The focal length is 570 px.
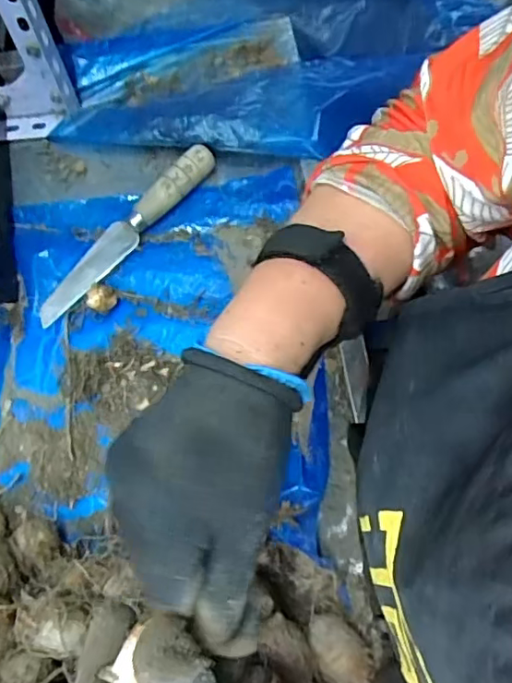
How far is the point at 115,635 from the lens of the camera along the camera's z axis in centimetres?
24.6

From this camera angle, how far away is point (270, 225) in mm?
504

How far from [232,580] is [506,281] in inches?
6.44

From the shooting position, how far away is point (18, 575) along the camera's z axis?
0.387 metres

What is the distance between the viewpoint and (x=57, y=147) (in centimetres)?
55.1

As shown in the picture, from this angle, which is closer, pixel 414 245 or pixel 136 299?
pixel 414 245

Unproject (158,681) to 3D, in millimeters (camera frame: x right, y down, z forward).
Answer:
(-38, 131, 215)

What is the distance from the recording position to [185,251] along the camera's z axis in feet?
1.645

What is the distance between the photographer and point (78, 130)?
0.544 m

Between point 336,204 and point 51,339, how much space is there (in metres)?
0.299

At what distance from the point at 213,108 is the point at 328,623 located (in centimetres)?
42.7

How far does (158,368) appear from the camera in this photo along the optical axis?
46.8 cm

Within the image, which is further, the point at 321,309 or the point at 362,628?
the point at 362,628

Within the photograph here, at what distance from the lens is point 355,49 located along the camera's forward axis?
2.072 feet

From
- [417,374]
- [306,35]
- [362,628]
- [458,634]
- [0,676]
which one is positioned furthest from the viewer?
[306,35]

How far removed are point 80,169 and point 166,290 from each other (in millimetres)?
157

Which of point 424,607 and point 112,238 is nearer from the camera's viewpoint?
point 424,607

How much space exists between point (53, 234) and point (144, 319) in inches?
4.77

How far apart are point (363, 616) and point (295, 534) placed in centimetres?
8.1

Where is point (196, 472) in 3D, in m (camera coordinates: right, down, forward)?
(-0.024, 0.052, 0.226)

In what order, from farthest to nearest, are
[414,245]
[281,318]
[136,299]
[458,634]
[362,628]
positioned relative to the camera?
[136,299] → [362,628] → [414,245] → [281,318] → [458,634]

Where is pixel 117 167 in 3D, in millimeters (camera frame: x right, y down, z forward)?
(-131, -164, 543)

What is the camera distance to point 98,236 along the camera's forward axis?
1.709 ft
